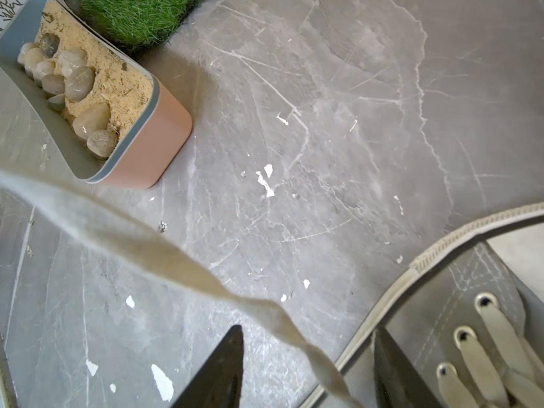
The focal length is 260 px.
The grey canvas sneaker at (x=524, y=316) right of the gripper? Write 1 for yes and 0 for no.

1

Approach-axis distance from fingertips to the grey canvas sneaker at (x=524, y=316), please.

Roughly 9 mm

